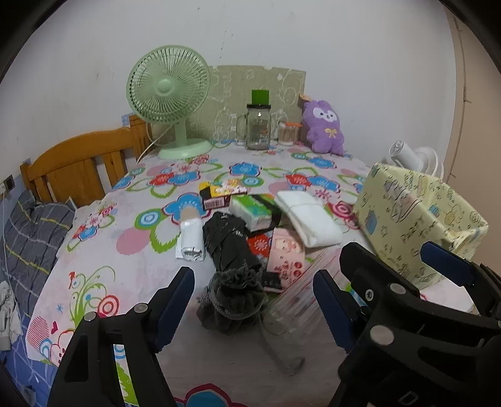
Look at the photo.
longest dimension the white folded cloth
The maximum extent of the white folded cloth is roughly 8.8 cm.
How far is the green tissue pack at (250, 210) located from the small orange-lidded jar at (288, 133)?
The direct distance between the green tissue pack and the small orange-lidded jar works out to 46.8 cm.
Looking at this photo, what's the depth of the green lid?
From the viewpoint of this photo, the green lid is 47.2 cm away.
